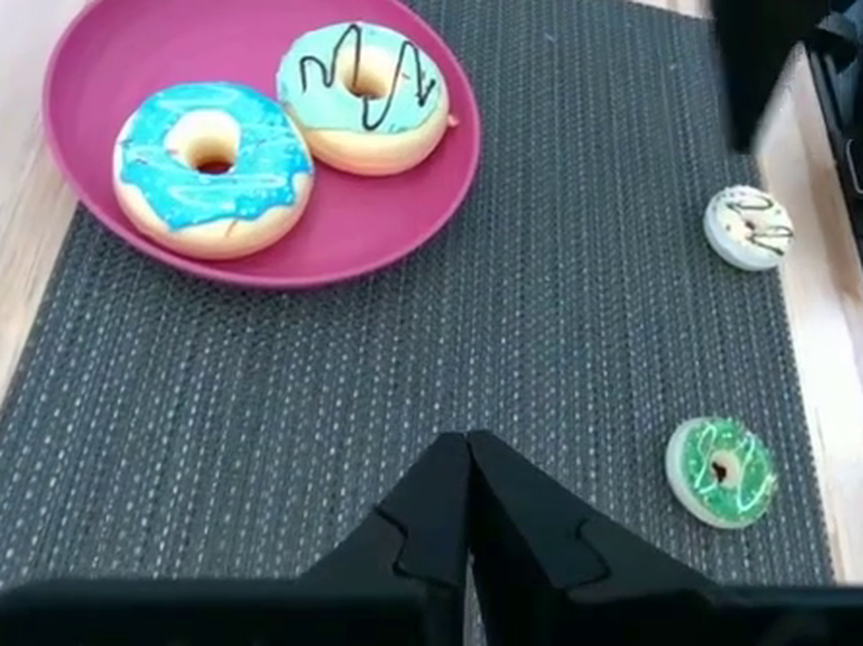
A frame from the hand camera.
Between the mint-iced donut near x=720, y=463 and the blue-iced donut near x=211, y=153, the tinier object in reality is the mint-iced donut.
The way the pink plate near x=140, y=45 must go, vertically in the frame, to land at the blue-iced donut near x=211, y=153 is down.
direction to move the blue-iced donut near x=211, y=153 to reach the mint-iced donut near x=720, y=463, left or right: right
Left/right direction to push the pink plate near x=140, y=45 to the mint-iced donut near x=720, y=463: right.
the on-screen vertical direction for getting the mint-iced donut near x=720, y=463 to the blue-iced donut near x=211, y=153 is up
